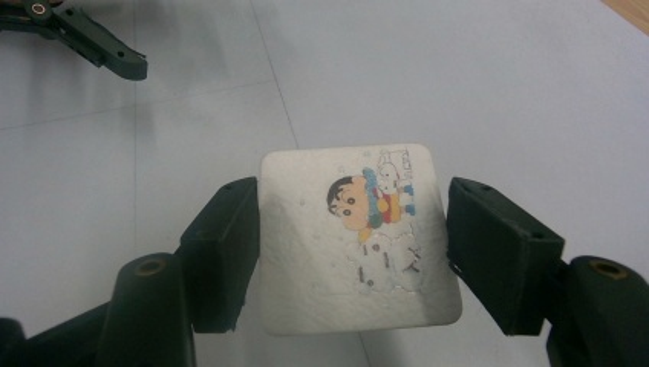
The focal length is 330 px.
### closer to camera: the tile at [66, 158] or the square white cartoon-printed coaster at [357, 274]?
The square white cartoon-printed coaster

### Does the square white cartoon-printed coaster at [357, 274] stretch wider than 8 centimeters?
No

### Distance, the square white cartoon-printed coaster at [357, 274] to the tile at [66, 158]?
19.3 centimeters

